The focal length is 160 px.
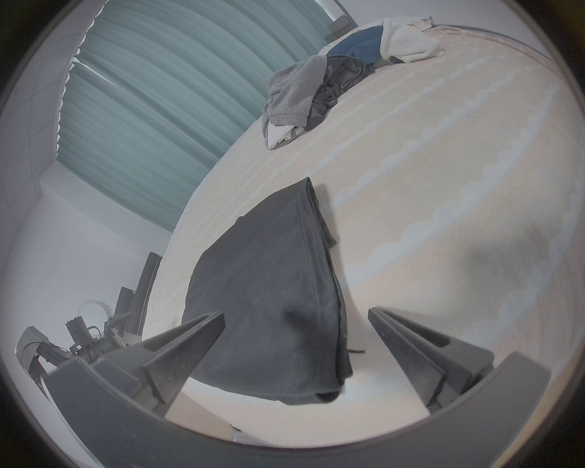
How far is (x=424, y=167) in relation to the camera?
0.11m

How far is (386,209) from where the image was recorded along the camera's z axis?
11.7 cm

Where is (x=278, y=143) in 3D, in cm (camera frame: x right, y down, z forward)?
(-3.0, -20.9, 33.5)

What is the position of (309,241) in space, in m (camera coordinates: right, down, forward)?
(0.015, 0.006, 0.134)

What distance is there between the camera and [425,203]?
0.317 feet

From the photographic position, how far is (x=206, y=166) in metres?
1.56

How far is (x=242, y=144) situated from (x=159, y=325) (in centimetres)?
94.2

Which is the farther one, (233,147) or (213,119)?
(213,119)

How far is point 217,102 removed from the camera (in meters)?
1.08

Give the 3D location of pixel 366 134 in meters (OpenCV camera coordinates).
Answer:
(0.096, -0.128, 0.172)

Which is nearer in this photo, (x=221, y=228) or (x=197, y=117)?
(x=221, y=228)

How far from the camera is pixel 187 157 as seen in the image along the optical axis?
1.43 metres

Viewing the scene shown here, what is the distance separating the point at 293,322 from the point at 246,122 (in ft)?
5.50

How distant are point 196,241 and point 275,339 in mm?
454

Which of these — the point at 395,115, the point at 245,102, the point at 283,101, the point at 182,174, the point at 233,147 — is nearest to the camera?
the point at 395,115

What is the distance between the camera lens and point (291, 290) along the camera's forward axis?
0.13 metres

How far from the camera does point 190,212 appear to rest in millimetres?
865

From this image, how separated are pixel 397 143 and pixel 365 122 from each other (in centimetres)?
8.0

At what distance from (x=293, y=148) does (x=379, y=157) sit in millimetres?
191

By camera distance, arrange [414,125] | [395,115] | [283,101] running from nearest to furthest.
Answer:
[414,125] < [395,115] < [283,101]

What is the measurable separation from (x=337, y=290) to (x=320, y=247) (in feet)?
0.12

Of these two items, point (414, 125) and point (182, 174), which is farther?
point (182, 174)

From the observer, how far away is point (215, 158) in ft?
4.95
